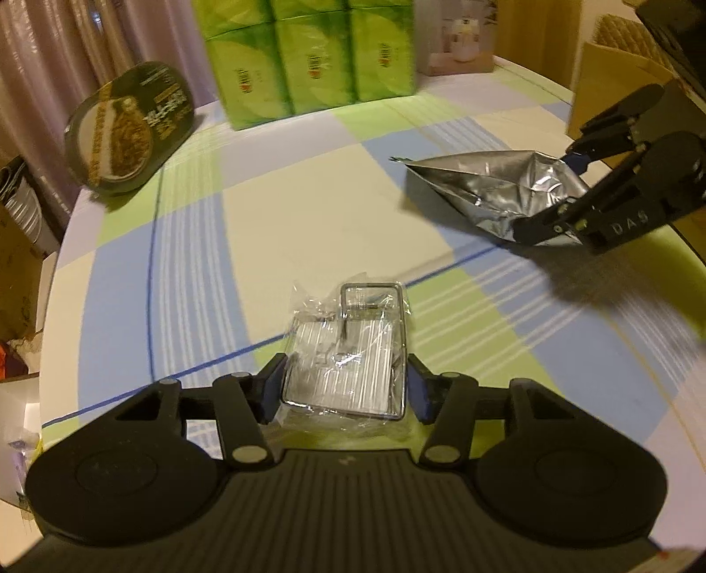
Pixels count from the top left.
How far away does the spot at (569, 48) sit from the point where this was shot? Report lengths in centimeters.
approx. 62 cm

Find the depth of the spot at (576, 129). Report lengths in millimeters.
approx. 289 mm

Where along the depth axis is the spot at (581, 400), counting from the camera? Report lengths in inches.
approx. 6 in

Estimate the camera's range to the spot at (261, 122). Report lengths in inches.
approx. 14 in

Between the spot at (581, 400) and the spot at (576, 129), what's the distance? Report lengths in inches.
approx. 13 in

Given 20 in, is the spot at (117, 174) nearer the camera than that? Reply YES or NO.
YES

